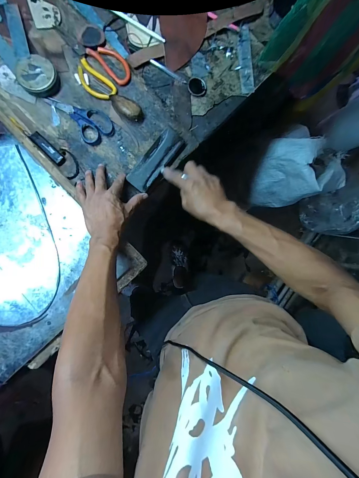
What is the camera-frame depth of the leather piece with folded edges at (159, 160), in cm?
48.5
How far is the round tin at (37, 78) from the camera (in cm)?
45.3
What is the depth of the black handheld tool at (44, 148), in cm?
46.7
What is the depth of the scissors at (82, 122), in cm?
47.6
